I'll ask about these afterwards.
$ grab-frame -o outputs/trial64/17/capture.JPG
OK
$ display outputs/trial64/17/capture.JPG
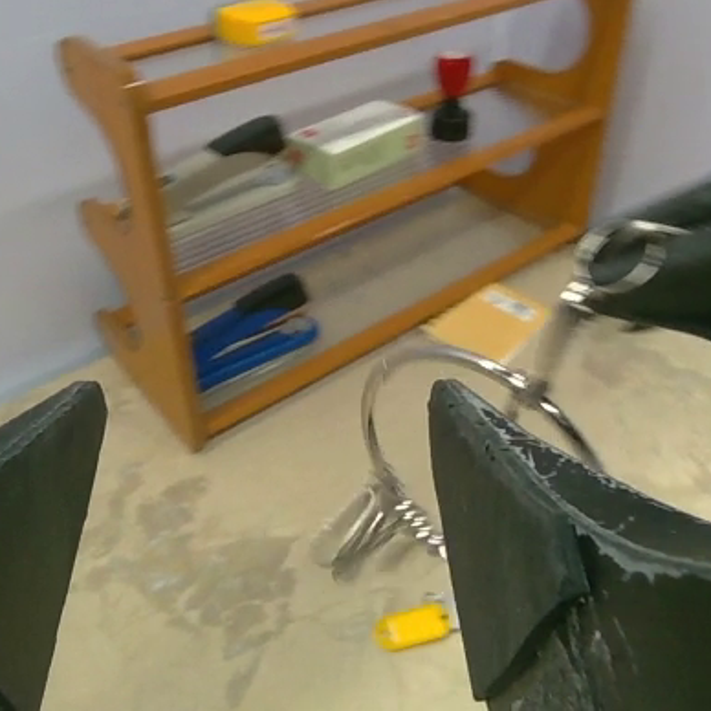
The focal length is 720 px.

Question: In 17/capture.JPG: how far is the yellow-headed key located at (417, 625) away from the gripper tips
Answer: about 14.0 in

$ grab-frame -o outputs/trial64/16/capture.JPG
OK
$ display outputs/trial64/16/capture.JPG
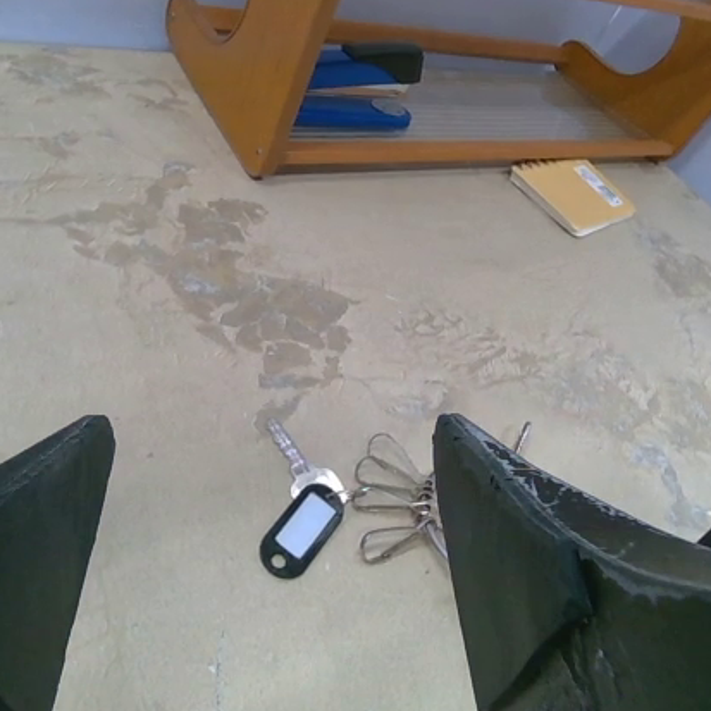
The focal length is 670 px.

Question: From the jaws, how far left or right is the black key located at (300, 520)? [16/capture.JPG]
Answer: right 0.2 in

